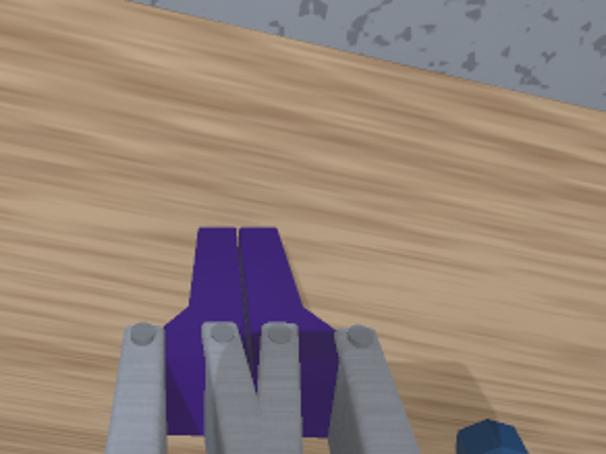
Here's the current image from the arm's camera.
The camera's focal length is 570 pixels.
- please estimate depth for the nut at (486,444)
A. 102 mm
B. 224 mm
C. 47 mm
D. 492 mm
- B. 224 mm
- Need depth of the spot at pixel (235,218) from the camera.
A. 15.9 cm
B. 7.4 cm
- A. 15.9 cm
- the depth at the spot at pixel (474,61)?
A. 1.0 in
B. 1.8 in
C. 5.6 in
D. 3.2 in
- C. 5.6 in
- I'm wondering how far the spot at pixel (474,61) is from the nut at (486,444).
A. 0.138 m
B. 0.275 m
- A. 0.138 m
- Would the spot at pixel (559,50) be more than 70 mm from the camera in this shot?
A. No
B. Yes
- B. Yes
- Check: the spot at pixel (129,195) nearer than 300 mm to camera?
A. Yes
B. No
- A. Yes
